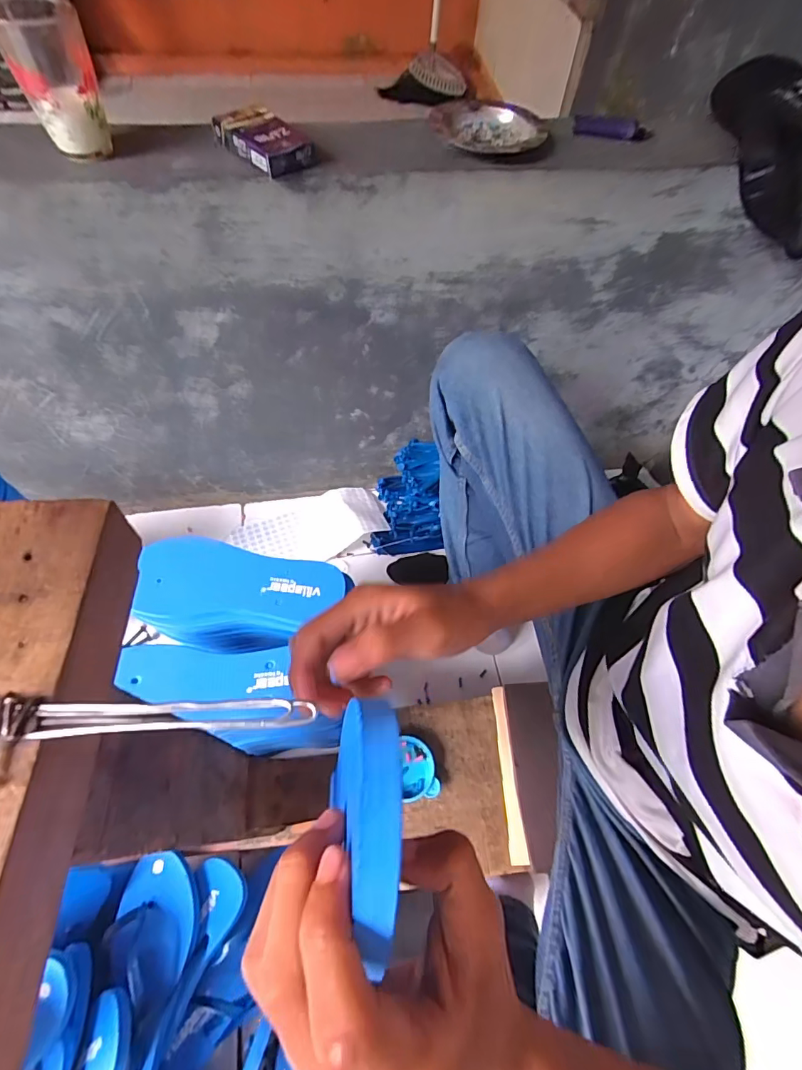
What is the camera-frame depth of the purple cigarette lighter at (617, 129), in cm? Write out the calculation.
Edges: (572, 123), (651, 133)
Physical size across the view ≈ 8.7 cm
Apparent size = √((651 - 572)² + (133 - 123)²) = 80 px
Focal length ≈ 470 px
Depth = focal length · physical size / apparent size = 470 · 8.7 / 80 = 51.1 cm
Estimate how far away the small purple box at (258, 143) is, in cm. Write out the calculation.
Edges: (222, 113), (305, 169)
Physical size across the view ≈ 9.8 cm
Apparent size = √((305 - 222)² + (169 - 113)²) = 100 px
Depth = focal length · physical size / apparent size = 470 · 9.8 / 100 = 46.1 cm
